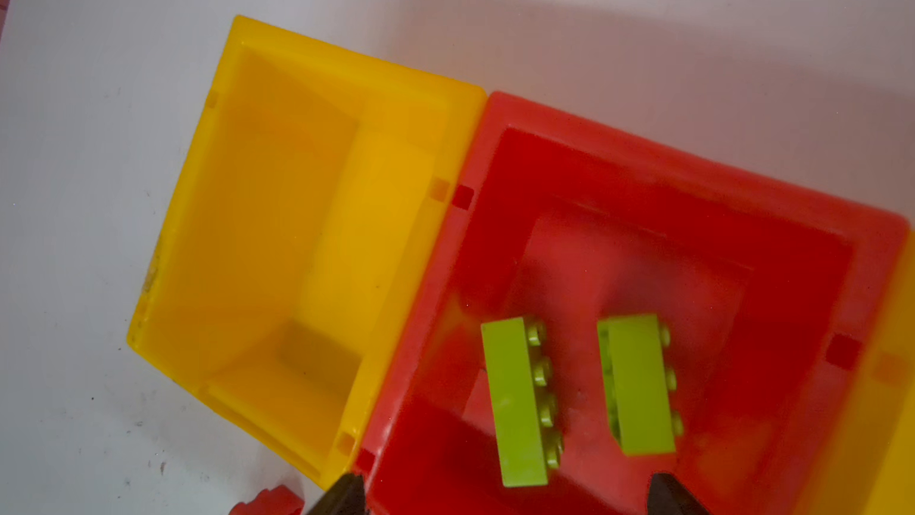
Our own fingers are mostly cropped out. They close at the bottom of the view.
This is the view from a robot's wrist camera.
1. How far up or down in the gripper frame must the TCP shift to be aligned with the yellow bin at pixel (x=314, y=191)? In centimeters, please. Number only. Count up as positive.
2.2
2. Is the gripper going to be short of the yellow bin at pixel (x=314, y=191) even after moving 38 centimetres in the direction it points? (Y/N)
N
3. Tell me the sideways offset of the yellow bin at pixel (x=314, y=191) relative to the end effector. In centimeters, please. Number only. Positive means right.
-10.2
4. I'm aiming for the lime green lego at pixel (x=525, y=409): left or right from here?
right
5. how far do the fingers have to go forward to get to the lime green lego at pixel (x=525, y=409)
In centimeters, please. Number only.
6.0
